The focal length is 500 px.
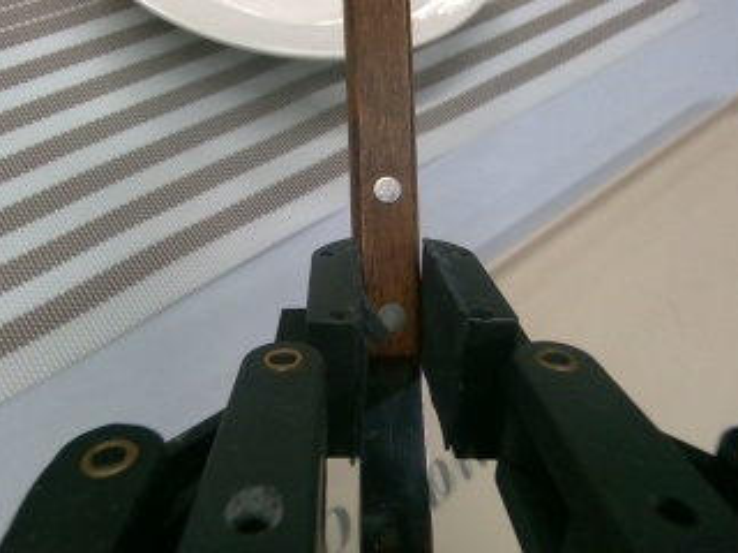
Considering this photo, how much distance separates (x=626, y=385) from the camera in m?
0.206

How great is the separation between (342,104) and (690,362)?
0.191 metres

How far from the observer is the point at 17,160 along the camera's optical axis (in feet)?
0.639

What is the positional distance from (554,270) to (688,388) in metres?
0.071

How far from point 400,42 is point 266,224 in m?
0.122

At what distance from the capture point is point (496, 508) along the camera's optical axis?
0.177 meters

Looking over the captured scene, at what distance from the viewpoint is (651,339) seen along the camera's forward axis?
0.218m

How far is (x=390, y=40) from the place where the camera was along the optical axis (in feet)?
0.317

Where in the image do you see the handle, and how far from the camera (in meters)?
[381,150], 0.095 meters

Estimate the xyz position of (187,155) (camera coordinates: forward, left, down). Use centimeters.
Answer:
(21.2, 7.8, -5.2)

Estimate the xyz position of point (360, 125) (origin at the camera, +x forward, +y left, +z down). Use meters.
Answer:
(0.094, 0.002, -0.028)

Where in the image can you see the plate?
(312, 17)

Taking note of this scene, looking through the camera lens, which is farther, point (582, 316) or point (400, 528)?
point (582, 316)

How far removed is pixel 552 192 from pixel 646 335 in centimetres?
7.7

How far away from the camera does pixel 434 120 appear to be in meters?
0.249

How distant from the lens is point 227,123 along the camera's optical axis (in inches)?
8.76

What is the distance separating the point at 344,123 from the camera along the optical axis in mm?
236

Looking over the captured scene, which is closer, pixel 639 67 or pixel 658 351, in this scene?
pixel 658 351

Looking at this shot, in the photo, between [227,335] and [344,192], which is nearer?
[227,335]
